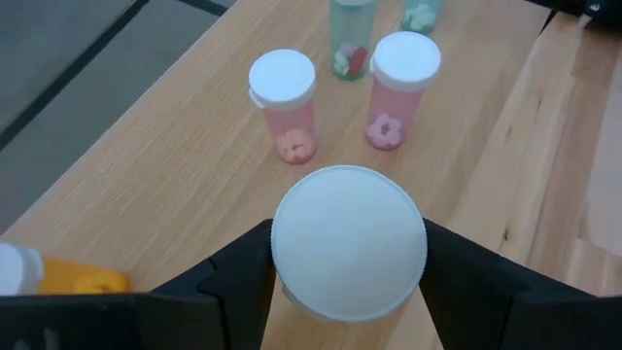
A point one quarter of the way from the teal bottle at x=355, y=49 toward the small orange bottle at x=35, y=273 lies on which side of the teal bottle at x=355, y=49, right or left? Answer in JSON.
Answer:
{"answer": "left"}
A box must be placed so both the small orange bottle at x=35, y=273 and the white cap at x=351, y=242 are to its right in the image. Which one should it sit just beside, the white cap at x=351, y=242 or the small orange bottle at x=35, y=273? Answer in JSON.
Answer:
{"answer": "the small orange bottle"}
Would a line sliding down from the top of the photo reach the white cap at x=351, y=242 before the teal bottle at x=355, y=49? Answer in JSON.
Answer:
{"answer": "no"}
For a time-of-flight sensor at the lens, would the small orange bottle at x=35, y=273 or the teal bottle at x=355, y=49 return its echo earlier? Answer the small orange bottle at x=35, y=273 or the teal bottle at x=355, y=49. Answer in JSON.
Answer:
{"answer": "the small orange bottle"}
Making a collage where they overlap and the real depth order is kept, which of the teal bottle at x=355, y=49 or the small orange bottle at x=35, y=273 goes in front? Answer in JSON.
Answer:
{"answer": "the small orange bottle"}
